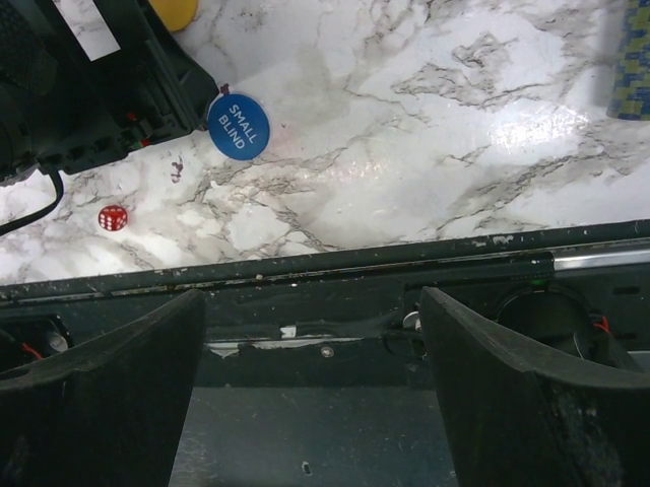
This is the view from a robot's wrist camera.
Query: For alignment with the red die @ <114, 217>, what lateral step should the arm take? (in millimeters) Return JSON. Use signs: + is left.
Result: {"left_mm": 185}
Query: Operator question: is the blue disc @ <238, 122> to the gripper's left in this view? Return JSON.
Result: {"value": true}
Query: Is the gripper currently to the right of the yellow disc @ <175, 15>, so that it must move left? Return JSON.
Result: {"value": true}
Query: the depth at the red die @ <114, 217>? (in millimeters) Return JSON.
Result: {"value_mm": 354}
